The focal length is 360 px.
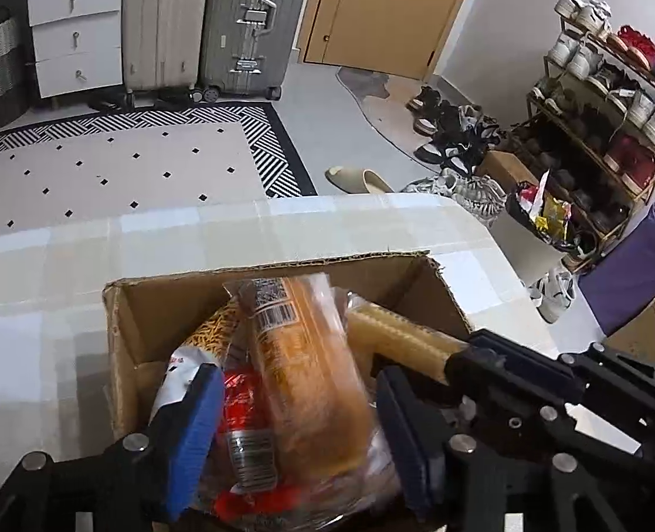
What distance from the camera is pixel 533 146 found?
4.970ft

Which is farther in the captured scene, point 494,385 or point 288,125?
point 288,125

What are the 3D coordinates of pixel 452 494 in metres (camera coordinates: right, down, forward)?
(0.027, 0.047, 0.061)

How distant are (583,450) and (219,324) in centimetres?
18.7

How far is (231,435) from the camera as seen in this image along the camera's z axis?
0.506ft

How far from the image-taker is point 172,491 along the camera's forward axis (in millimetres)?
60

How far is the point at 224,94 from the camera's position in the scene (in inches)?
56.94

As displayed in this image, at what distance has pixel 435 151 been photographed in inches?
61.94

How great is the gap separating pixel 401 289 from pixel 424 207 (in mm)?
222

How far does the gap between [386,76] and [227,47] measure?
1354 millimetres

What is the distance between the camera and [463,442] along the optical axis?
72mm

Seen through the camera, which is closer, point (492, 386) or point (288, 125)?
point (492, 386)

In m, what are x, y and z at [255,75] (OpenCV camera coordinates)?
(-0.301, -0.841, 1.407)

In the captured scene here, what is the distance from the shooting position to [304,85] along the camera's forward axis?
1766 mm

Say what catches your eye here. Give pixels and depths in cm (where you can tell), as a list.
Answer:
- checked table (17,287): 24.4 cm
- cardboard box (135,346): 20.5 cm
- shoe rack (616,112)
- patterned rug (76,176): 98.3 cm
- orange packet (305,375): 15.3 cm

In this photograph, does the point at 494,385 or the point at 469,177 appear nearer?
the point at 494,385

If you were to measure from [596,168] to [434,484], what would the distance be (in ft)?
6.129

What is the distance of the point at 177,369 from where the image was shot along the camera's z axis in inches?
7.10
